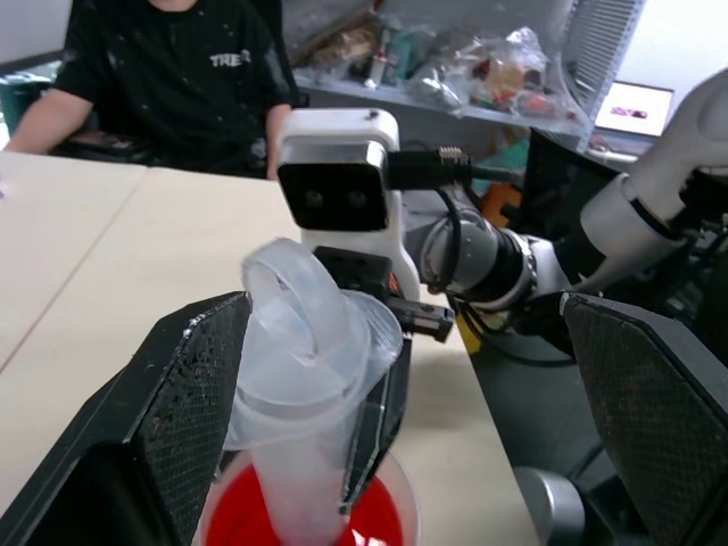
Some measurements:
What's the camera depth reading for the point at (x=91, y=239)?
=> Around 18.7 inches.
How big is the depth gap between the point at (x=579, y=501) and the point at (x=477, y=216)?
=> 2.2 inches behind.
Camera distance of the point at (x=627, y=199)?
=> 12.0 inches, roughly.
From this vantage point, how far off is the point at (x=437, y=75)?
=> 51.5 inches from the camera.
